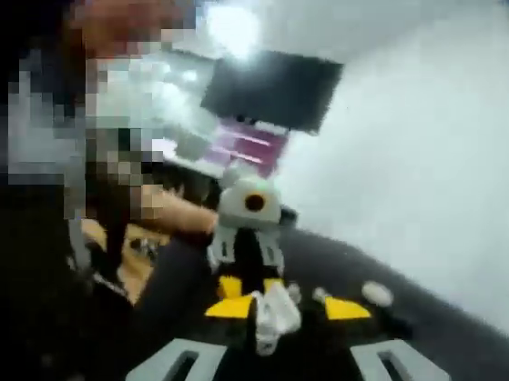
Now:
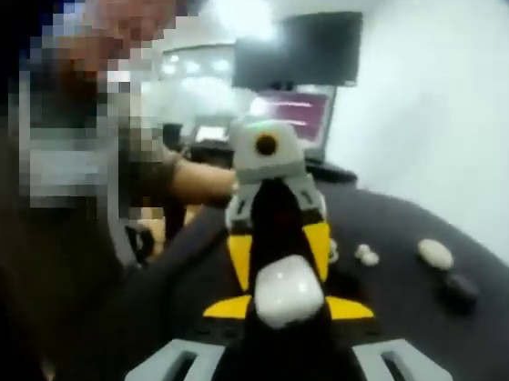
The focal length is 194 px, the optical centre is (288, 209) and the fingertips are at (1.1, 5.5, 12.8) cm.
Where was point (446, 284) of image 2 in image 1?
[389, 317]
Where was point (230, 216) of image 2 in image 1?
[215, 255]
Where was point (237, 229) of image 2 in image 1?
[223, 269]
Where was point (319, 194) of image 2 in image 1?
[280, 253]
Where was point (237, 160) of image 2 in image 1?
[223, 206]
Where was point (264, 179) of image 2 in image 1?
[241, 227]
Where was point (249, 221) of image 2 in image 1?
[233, 263]
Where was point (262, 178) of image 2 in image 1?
[241, 226]
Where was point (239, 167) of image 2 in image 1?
[225, 213]
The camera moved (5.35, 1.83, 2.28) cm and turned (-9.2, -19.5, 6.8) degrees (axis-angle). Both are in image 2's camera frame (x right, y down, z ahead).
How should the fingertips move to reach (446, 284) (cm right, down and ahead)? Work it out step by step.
In image 1: (389, 317)
Lens distortion: too large to triangulate
Depth by eye: about 16.8 cm
Right of the camera: about 19.9 cm
Down from the camera: about 9.4 cm
From the fingertips = (right, down, depth) - fingertips = (19.9, 9.4, 16.8) - (1.1, 5.5, 12.8) = (18.8, 3.9, 4.0) cm
If I closed now, would that point be between the fingertips? no
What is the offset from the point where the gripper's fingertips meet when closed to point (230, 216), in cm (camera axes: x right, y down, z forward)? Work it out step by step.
In image 1: (215, 255)
Lens distortion: small
With the camera's turn undone = (215, 255) rotated by (9.2, 19.5, -6.8) degrees = (289, 225)
Parallax in x = 289 - 230 = 59 px
Pixels from centre = 289 - 288 = 1 px
Depth = (focal length * move right - pixels from centre * move ahead) / parallax = (194 * 5.35 - 1 * 2.28) / 59 = (1037.9 - 2.28) / 59 = 1035.62 / 59 = 17.6 cm
Right of the camera: about -5.4 cm
Down from the camera: about 0.7 cm
From the fingertips = (right, down, depth) - fingertips = (-5.4, 0.7, 17.6) - (1.1, 5.5, 12.8) = (-6.5, -4.8, 4.8) cm
If I closed now, would that point be between the fingertips? no
